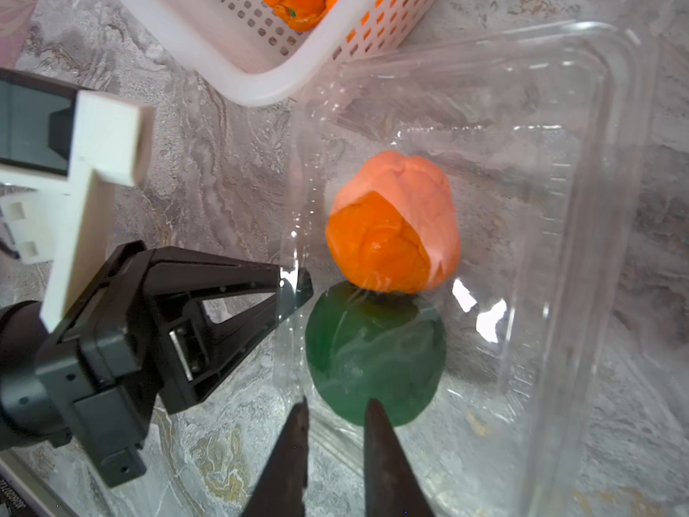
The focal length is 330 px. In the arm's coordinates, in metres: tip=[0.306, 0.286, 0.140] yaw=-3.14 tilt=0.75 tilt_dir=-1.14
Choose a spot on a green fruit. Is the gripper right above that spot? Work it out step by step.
Green fruit: at (375, 337)
Spot straight below the gripper: (375, 383)
Offset right in the picture ≈ 0.001 m
Offset up in the picture ≈ 0.018 m
Picture right, in the arm's axes = (cos(yaw), sin(yaw)) = (cos(-3.14), sin(-3.14)) = (-1.000, -0.002)
Picture up, in the arm's axes = (-sin(yaw), cos(yaw)) = (0.002, -1.000)
Move = offset right × picture right + offset up × picture up = 0.001 × (-1.000, -0.002) + 0.018 × (0.002, -1.000) = (-0.001, -0.018) m
New position = tip + move = (0.306, 0.286) + (-0.001, -0.018) = (0.305, 0.268) m
Distance to move = √((-0.001)² + (-0.018)²) = 0.018 m
Lined up (within 0.02 m)? 0.018 < 0.02, so yes
